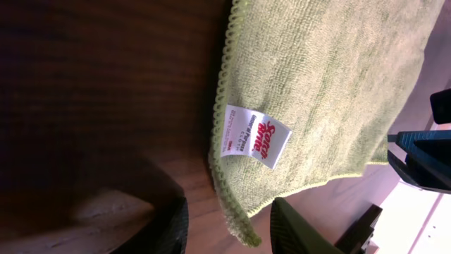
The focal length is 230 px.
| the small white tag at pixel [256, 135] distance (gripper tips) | 3.4 cm |
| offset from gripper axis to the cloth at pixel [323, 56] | 5.3 cm right and 5.2 cm up |
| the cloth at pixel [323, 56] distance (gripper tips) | 9.5 cm |
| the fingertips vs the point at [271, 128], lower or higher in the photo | lower |
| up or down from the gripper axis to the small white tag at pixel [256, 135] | up |
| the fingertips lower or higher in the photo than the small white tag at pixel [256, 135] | lower |
